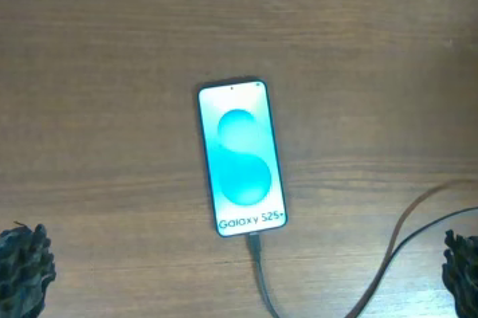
[INFO] sensor-to-phone at [246, 185] distance: 46.0 centimeters
[INFO] the phone at [246, 185] aperture needed: 7.3 centimeters
[INFO] longest side of the phone at [246, 185]: 16.0 centimeters
